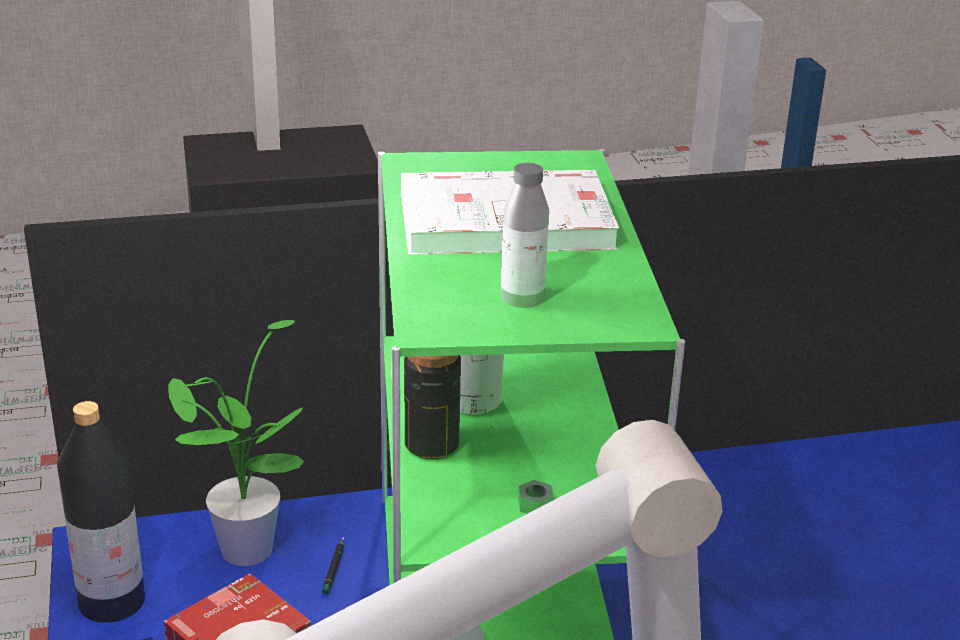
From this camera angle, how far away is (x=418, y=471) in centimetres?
169.7

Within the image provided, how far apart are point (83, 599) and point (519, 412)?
62.7 cm

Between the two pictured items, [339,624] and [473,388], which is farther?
[473,388]

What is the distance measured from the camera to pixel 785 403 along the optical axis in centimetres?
263.6

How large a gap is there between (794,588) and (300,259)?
2.994ft

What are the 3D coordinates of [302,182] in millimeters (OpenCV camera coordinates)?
(-368, -285, 2925)

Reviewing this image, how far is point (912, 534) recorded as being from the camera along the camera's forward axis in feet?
6.810

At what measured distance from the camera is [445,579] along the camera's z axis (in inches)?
49.71

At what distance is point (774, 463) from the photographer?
2223 mm

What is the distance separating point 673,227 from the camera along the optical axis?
2389 mm

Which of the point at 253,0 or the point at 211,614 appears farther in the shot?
the point at 253,0

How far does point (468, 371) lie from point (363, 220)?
1.839 feet

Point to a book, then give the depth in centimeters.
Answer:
(478, 211), 162.2 centimeters

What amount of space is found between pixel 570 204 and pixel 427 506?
0.388 meters

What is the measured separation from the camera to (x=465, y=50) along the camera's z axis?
15.933 ft

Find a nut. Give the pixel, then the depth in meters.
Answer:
[534,495], 1.653 meters

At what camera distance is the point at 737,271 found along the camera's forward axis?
2464 mm

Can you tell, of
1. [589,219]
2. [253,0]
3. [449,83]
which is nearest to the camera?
[589,219]

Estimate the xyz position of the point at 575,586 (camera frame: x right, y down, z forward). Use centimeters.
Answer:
(13.1, 36.6, 194.1)
